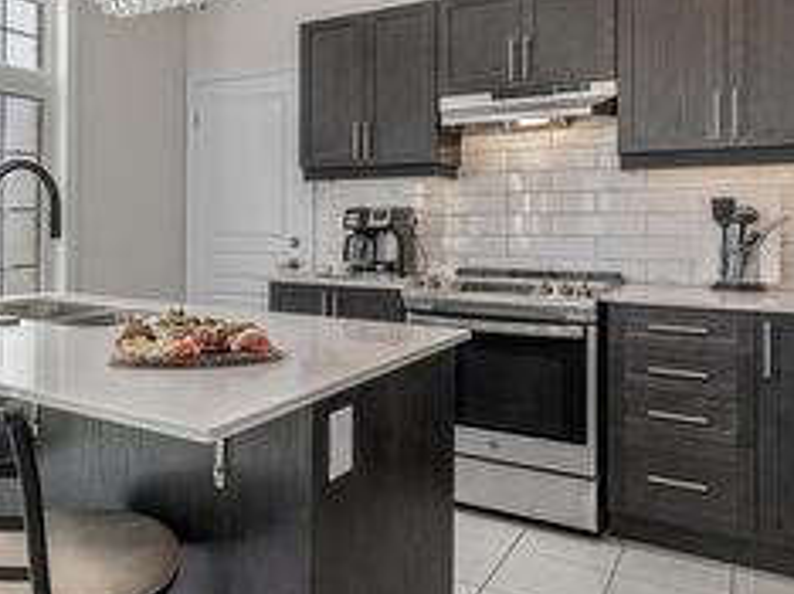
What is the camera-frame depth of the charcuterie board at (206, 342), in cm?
169.1
